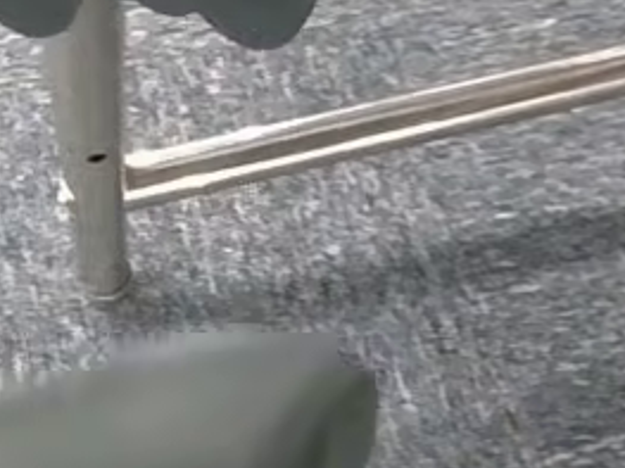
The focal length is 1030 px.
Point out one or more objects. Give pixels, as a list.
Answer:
- chrome table leg (91, 115)

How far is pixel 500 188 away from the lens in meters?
0.388

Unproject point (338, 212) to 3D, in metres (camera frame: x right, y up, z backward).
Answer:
(0.007, 0.007, -0.377)

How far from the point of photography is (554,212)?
387 mm

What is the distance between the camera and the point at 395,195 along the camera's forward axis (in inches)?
15.06

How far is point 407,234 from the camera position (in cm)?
37.9

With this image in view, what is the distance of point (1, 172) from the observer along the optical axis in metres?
0.364

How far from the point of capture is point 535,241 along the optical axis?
1.257 feet

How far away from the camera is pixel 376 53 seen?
1.281ft

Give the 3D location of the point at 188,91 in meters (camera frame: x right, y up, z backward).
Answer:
(-0.045, 0.051, -0.372)

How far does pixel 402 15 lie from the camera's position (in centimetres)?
39.6
